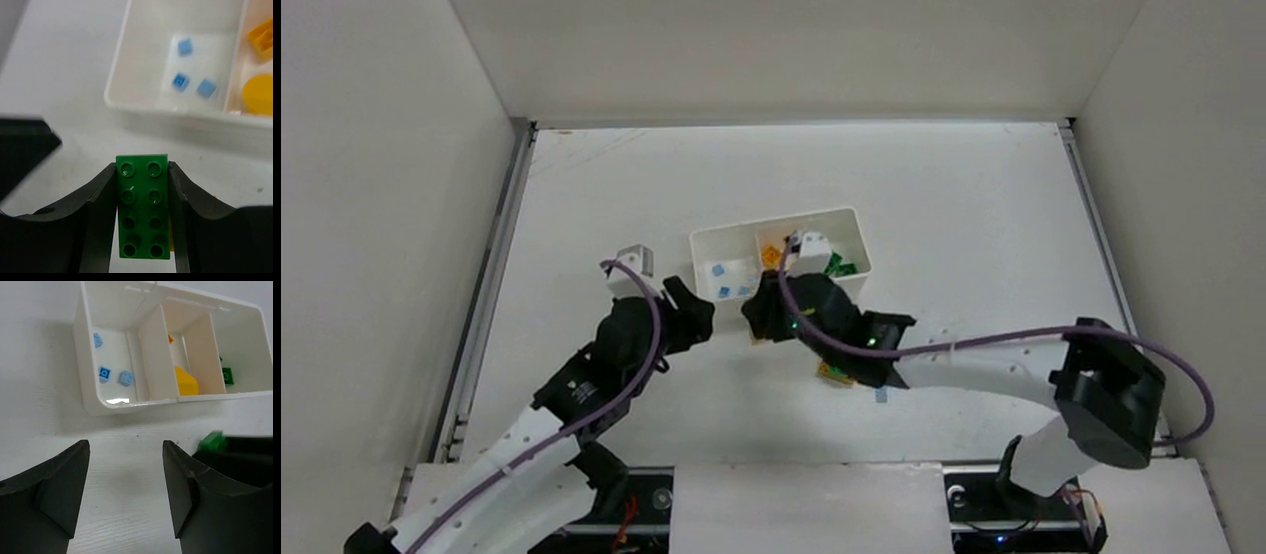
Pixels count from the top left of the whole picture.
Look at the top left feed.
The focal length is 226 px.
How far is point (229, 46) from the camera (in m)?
0.268
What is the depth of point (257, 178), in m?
0.234
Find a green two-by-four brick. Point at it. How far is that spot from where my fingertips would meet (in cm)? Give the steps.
Where the fingertips would meet: pixel (143, 167), depth: about 14.9 cm
Green two-by-four brick: pixel (143, 207), depth: about 13.3 cm
Ahead = object depth - fingertip depth = 13.3 - 14.9 = -1.6 cm
Right of the fingertips: about 0.0 cm
Down from the fingertips: about 2.2 cm
Distance = sqrt(ahead^2 + right^2 + down^2) = sqrt((-1.6)^2 + 0.0^2 + 2.2^2) = 2.7 cm
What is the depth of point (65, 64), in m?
0.390
